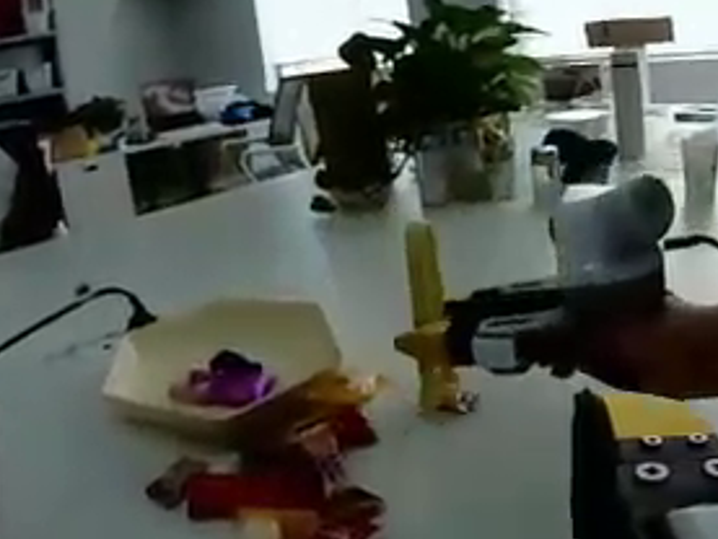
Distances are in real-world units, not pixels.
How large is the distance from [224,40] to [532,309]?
4734mm

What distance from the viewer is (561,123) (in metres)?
1.061

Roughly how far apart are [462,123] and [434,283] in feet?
1.942

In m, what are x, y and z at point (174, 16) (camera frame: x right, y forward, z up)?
(-1.816, 4.767, 2.486)

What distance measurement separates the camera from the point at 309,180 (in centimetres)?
129.2

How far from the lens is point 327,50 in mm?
3547

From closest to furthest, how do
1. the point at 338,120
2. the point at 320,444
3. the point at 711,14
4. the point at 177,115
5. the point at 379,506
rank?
1. the point at 379,506
2. the point at 320,444
3. the point at 338,120
4. the point at 711,14
5. the point at 177,115

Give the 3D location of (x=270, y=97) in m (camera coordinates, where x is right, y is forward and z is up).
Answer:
(-0.707, 4.211, 1.391)

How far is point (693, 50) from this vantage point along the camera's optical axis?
6.123ft

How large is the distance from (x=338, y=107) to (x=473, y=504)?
0.965 meters

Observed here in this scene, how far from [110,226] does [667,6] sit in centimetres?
226.3

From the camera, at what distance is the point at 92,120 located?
9.365ft

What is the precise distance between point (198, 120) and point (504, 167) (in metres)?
2.838

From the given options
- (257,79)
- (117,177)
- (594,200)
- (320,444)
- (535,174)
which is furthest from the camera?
(257,79)

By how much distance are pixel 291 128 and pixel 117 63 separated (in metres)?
2.876

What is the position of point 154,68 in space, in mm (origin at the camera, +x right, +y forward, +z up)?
(-1970, 4723, 1906)

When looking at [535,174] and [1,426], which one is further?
[535,174]

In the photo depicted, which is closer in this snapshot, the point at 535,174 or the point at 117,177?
the point at 535,174

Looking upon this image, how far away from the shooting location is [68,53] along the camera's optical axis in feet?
13.587

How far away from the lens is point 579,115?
1.092 m

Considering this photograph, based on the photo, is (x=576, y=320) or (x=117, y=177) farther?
(x=117, y=177)

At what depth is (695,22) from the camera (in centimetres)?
180.5

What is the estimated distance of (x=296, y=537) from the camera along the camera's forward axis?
283mm
